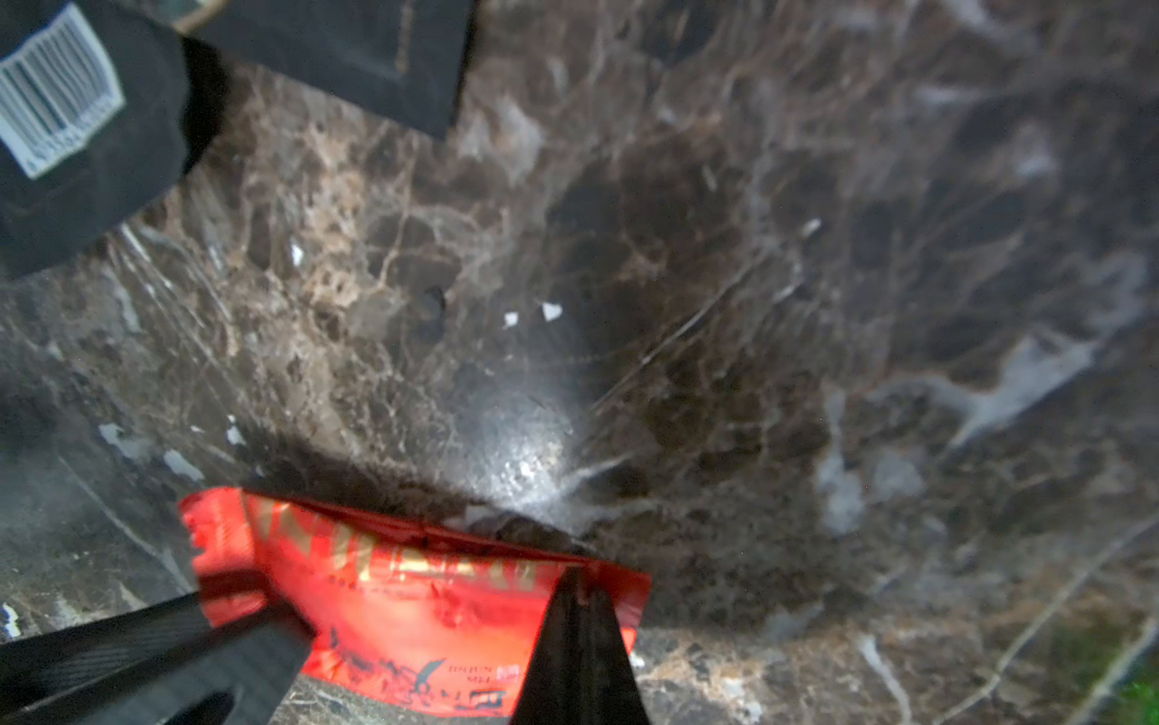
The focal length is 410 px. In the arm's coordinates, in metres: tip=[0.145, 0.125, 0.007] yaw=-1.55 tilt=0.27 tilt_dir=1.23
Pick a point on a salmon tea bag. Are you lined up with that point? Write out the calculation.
Salmon tea bag: at (424, 602)
Going straight down, the gripper lands at: (578, 595)
Offset right in the picture ≈ -0.036 m
Offset up in the picture ≈ -0.002 m
Picture right, in the arm's axes = (cos(yaw), sin(yaw)) = (cos(-1.55), sin(-1.55)) = (0.021, -1.000)
Picture up, in the arm's axes = (-sin(yaw), cos(yaw)) = (1.000, 0.021)
Move = offset right · picture right + offset up · picture up = -0.036 · (0.021, -1.000) + (-0.002) · (1.000, 0.021) = (-0.003, 0.036) m
Goal = tip + move = (0.145, 0.125) + (-0.003, 0.036) = (0.142, 0.161) m
Length of the move = √((-0.003)² + 0.036²) = 0.036 m
Lined up (within 0.02 m)? 0.036 ≥ 0.02, so no
